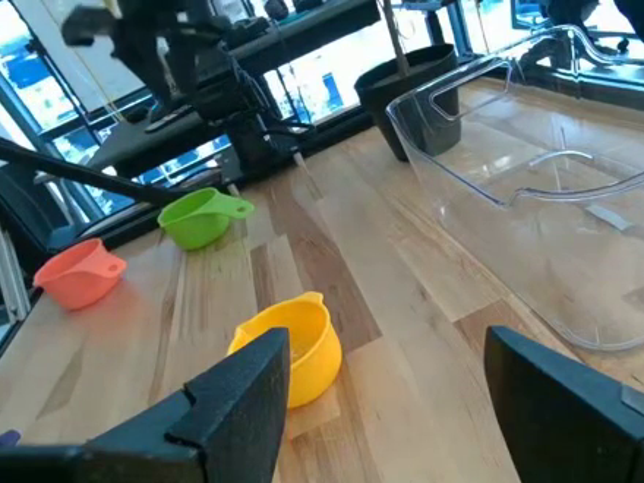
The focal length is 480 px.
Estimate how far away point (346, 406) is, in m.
0.290
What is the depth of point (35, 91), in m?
3.017
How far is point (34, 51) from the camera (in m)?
2.899
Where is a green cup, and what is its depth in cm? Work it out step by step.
Location: (195, 217)
Edge pixels: (171, 238), (227, 195)
Span in pixels = √((227 - 171)² + (238 - 195)²) = 71 px
True span ≈ 8.5 cm
Depth = focal length × true span / span in pixels = 480 × 8.5 / 71 = 57.5 cm
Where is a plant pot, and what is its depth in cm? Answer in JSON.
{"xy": [384, 87], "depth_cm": 49.8}
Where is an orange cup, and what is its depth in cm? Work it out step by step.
Location: (78, 277)
Edge pixels: (56, 300), (103, 247)
Span in pixels = √((103 - 56)² + (300 - 247)²) = 71 px
True span ≈ 8.2 cm
Depth = focal length × true span / span in pixels = 480 × 8.2 / 71 = 55.4 cm
